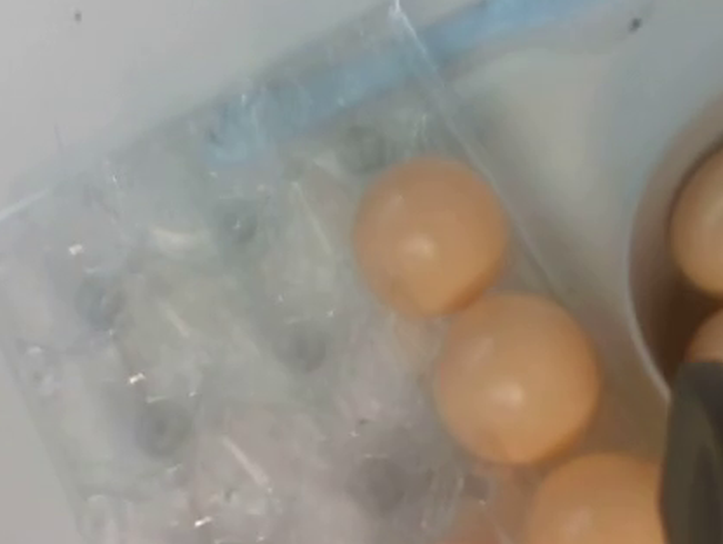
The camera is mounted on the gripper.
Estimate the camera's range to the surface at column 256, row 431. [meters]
Looks like 0.323m.
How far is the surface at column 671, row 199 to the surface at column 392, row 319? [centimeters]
8.8cm
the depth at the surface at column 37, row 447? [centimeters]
33.7cm.
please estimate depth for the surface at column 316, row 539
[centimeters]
It's roughly 31.0cm from the lens.
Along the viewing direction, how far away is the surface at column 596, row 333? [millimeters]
309mm or so.
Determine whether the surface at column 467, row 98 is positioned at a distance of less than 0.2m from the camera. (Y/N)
N
